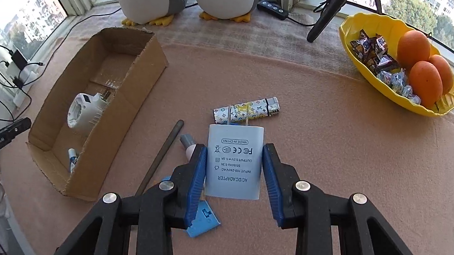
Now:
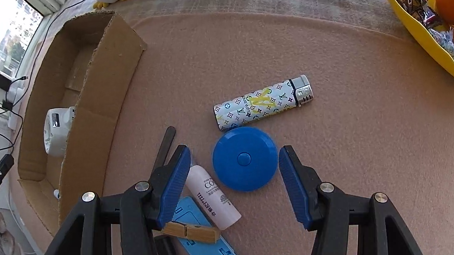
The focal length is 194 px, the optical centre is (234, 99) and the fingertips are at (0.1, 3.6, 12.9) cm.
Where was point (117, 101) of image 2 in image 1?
[141, 97]
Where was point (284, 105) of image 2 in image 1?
[259, 113]
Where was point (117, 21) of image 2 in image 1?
[154, 40]
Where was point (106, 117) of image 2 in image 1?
[132, 107]
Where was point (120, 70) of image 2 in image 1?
[149, 76]
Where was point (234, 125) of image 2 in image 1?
[225, 122]
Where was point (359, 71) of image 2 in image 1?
[316, 99]
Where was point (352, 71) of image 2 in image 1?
[311, 98]
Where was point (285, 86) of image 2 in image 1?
[261, 102]
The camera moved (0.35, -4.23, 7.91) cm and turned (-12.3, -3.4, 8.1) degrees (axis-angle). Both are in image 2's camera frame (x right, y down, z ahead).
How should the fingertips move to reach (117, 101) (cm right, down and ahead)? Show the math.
In image 1: (141, 97)
Lens distortion: too large to triangulate
Estimated depth: about 18.0 cm
Right of the camera: about -12.4 cm
Down from the camera: about 0.2 cm
Offset = (right, down, depth) - fingertips = (-12.4, 0.2, 18.0) - (0.1, 3.6, 12.9) = (-12.5, -3.4, 5.1) cm
Between the fingers? no
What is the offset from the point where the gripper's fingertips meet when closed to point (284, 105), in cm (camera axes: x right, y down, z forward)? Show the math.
In image 1: (259, 113)
Lens distortion: small
Corrected for the turn = (259, 113) rotated by (12.3, 3.4, -8.1) degrees = (270, 67)
Shift in y = 67 - 105 = -38 px
Pixels from centre = 67 - 99 = -32 px
Depth = (focal length * move down - pixels from centre * move ahead) / shift = (194 * (-4.23) - (-32) * 7.91) / (-38) = (-820.62 - (-253.12)) / (-38) = -567.5 / (-38) = 14.9 cm
Right of the camera = (x - centre x) * depth / focal length = (284 - 234) * 14.9 / 194 = 3.8 cm
Down from the camera = (y - centre y) * depth / focal length = (105 - 99) * 14.9 / 194 = 0.5 cm
Offset = (right, down, depth) - fingertips = (3.8, 0.5, 14.9) - (0.1, 3.6, 12.9) = (3.7, -3.1, 2.0) cm
Between the fingers? no
